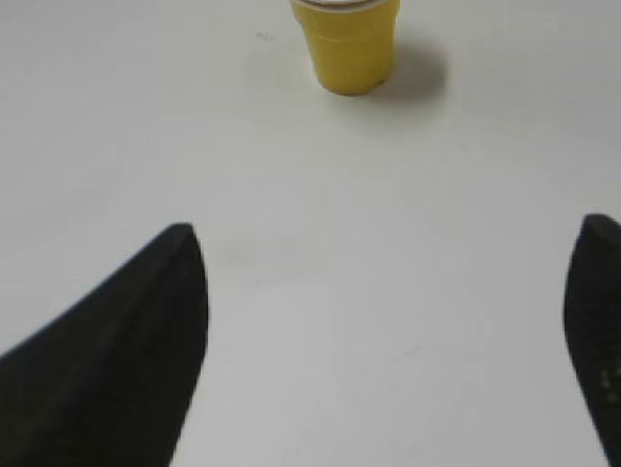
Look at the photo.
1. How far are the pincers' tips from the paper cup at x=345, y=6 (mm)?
246 millimeters
